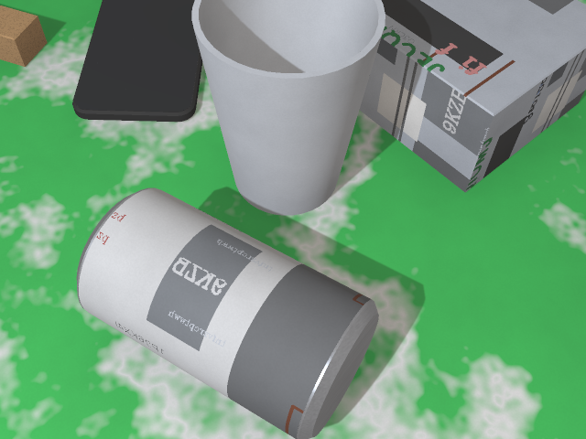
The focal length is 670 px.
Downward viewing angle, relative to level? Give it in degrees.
55°
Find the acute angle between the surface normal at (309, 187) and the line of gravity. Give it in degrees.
84°
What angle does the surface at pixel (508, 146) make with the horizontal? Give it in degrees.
90°
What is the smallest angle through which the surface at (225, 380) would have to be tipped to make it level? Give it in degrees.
73°
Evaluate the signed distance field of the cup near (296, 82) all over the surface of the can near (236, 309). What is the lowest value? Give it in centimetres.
3.6 centimetres
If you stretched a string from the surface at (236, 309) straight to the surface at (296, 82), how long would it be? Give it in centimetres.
9.5 centimetres
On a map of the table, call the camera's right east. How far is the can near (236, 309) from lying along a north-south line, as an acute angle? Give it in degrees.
60°
